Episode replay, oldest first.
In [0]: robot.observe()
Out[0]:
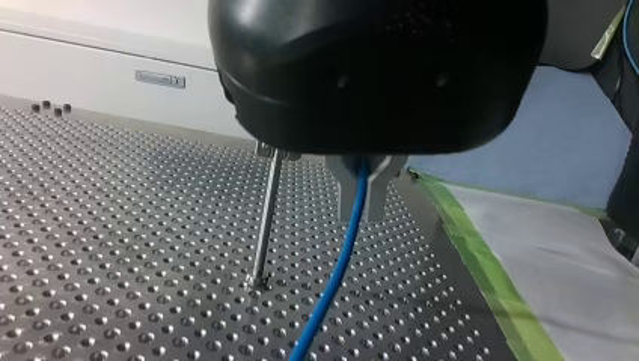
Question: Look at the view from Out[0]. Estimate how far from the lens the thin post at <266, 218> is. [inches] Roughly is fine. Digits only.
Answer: 13

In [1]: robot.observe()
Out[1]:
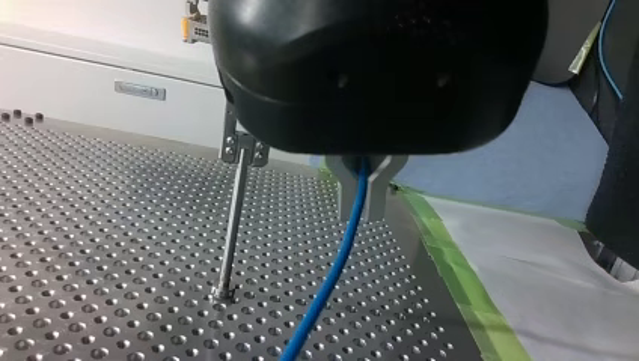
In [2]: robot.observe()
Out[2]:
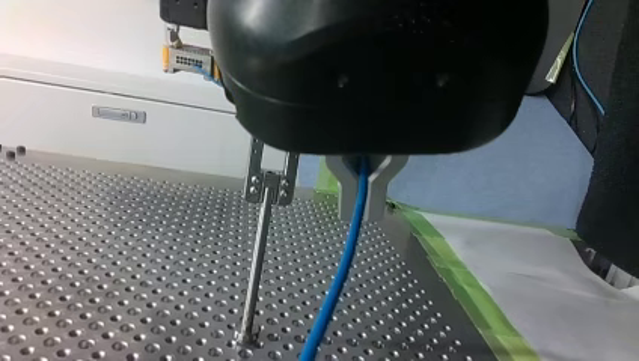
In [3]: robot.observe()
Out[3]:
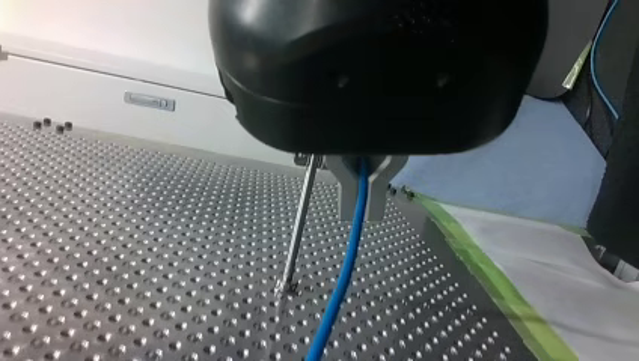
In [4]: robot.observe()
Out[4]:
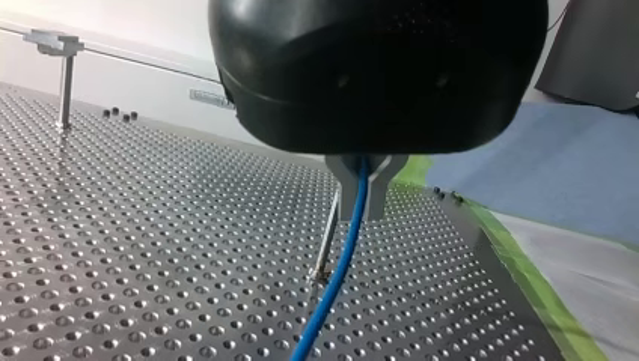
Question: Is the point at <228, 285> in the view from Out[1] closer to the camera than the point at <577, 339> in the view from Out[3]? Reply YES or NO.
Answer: YES

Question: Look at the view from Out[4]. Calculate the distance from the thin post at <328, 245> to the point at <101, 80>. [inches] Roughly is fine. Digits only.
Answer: 41

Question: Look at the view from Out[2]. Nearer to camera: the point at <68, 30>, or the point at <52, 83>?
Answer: point at <52, 83>

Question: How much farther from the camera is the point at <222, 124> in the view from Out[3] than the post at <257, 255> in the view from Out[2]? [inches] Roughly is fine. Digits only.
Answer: 33

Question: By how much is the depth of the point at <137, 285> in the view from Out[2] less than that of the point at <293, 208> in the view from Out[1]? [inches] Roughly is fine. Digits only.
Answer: 7

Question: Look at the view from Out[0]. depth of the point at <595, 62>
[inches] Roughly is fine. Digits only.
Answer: 44

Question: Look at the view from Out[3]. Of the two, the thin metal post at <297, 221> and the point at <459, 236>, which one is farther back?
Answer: point at <459, 236>

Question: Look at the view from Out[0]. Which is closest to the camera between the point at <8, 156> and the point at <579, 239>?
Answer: point at <8, 156>

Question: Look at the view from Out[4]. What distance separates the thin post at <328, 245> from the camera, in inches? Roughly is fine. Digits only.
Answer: 14

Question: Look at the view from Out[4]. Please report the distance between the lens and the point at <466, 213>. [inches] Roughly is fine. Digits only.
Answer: 26

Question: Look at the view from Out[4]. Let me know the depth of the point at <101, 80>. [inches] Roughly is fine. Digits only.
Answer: 46

